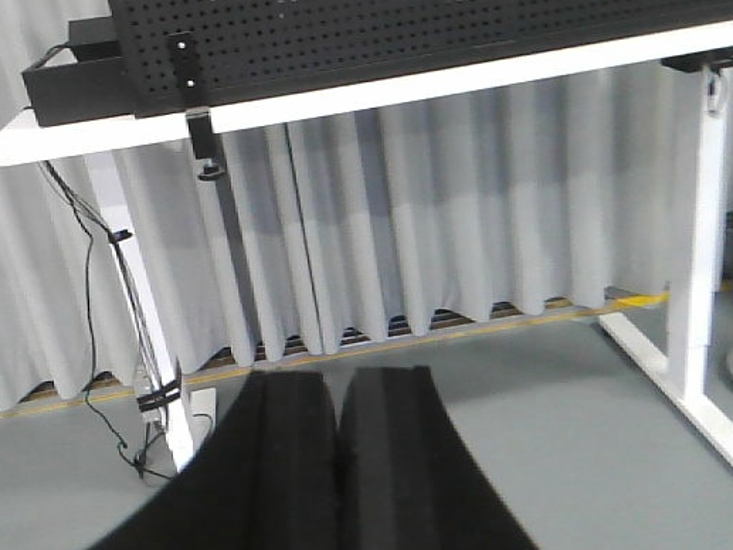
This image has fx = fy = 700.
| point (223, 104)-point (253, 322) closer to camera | point (223, 104) |
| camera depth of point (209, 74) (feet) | 2.8 |
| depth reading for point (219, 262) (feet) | 5.5 |
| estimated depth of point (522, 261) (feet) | 6.0 |
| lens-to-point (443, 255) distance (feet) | 6.0 |
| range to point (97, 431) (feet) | 5.5 |
